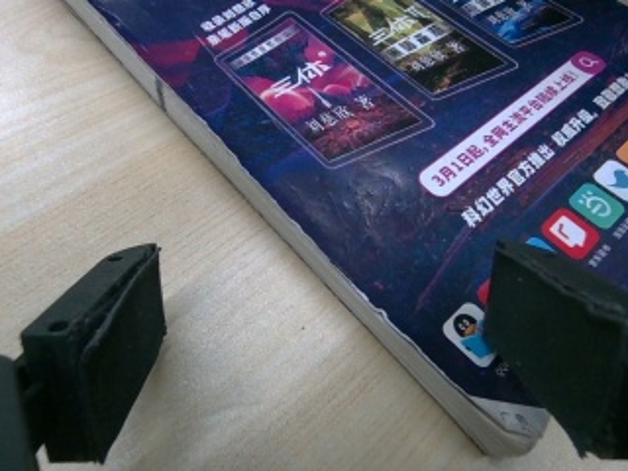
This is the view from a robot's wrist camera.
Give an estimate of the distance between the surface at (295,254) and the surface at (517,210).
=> 6.4 cm.
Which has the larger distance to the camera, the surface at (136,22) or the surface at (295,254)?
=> The surface at (136,22).
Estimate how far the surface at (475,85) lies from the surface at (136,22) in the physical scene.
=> 11.8 cm.
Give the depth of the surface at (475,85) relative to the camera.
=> 14.9 cm.
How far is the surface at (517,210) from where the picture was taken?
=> 12.4 cm.
